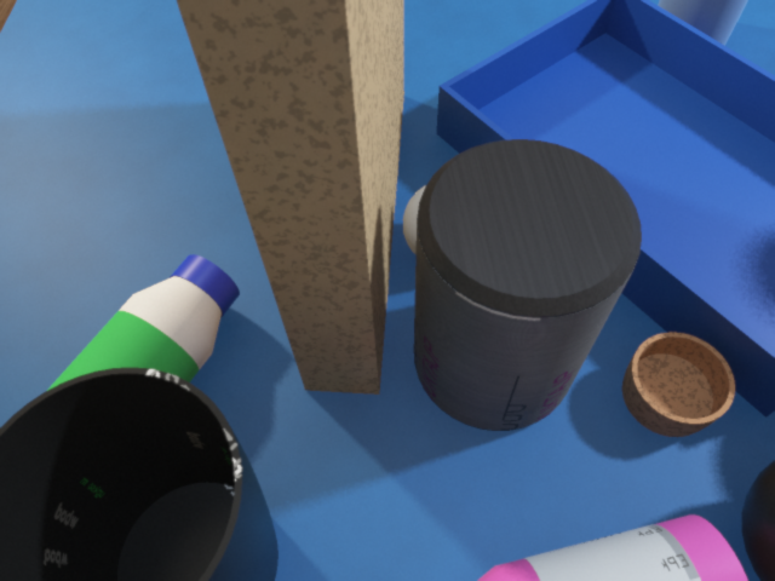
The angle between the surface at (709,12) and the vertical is 1 deg.
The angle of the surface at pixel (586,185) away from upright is 90 deg.
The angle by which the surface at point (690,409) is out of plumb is 90 deg.
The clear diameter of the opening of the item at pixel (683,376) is 3.8 cm.
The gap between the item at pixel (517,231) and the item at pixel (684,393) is 2.1 cm.
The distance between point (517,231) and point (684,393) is 13.7 cm.
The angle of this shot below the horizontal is 58 deg.
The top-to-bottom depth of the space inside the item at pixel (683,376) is 1.6 cm.
